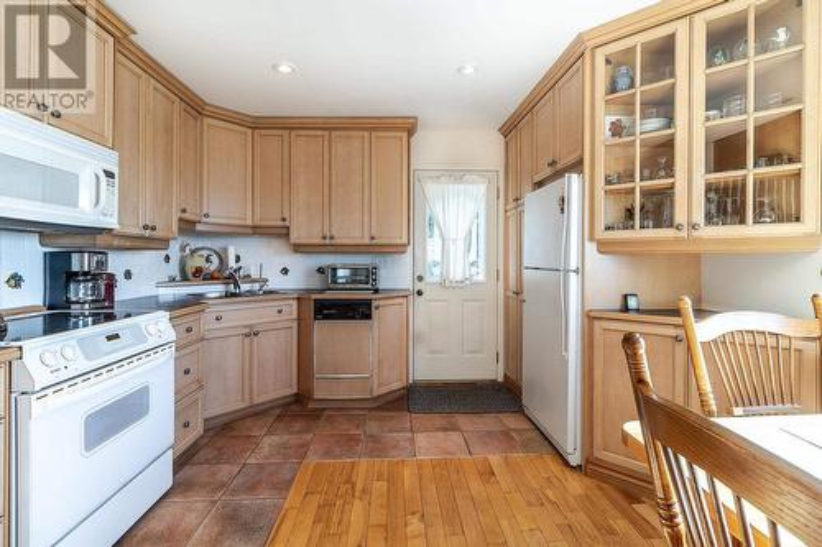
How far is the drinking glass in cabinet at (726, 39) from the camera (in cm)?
193.6
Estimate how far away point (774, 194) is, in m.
1.835
